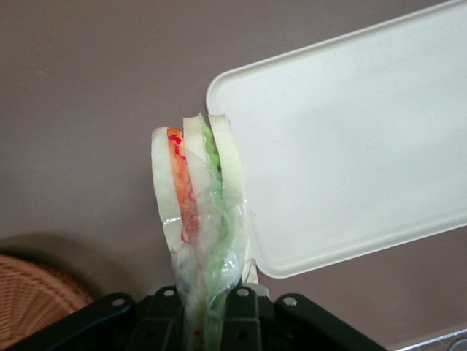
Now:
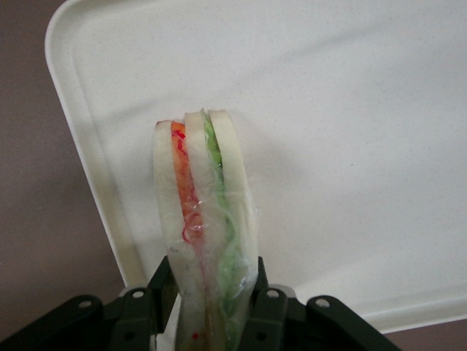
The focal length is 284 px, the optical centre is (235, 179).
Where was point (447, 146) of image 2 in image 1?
[417, 137]
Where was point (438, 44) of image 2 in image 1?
[406, 85]
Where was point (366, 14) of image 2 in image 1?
[367, 72]
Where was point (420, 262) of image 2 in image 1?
[410, 205]
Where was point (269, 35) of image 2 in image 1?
[318, 85]
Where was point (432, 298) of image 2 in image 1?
[419, 227]
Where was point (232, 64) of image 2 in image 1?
[300, 101]
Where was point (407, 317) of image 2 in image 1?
[406, 239]
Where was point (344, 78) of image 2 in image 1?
[359, 105]
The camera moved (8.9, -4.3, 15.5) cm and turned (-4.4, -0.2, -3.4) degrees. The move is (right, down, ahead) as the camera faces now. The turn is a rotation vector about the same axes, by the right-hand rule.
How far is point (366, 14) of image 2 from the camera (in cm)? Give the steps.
Match in image 1: (367, 72)
Lens distortion: small
Corrected for the turn = (367, 72) rotated by (4.4, 0.2, 3.4) degrees = (379, 55)
Parallax in y = 55 − 14 = 41 px
Pixels from centre = 55 − 179 = -124 px
Depth = (focal length × move down − pixels from centre × move ahead) ÷ parallax = (284 × (-4.3) − (-124) × 15.5) ÷ 41 = (-1221.2 − (-1922)) ÷ 41 = 700.8 ÷ 41 = 17.1 cm
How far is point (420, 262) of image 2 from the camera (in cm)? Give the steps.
Match in image 1: (410, 205)
Lens distortion: small
Corrected for the turn = (410, 205) rotated by (4.4, 0.2, 3.4) degrees = (409, 193)
Parallax in y = 193 − 262 = -69 px
Pixels from centre = 193 − 179 = 14 px
Depth = (focal length × move down − pixels from centre × move ahead) ÷ parallax = (284 × (-4.3) − 14 × 15.5) ÷ (-69) = (-1221.2 − 217) ÷ (-69) = -1438.2 ÷ (-69) = 20.8 cm
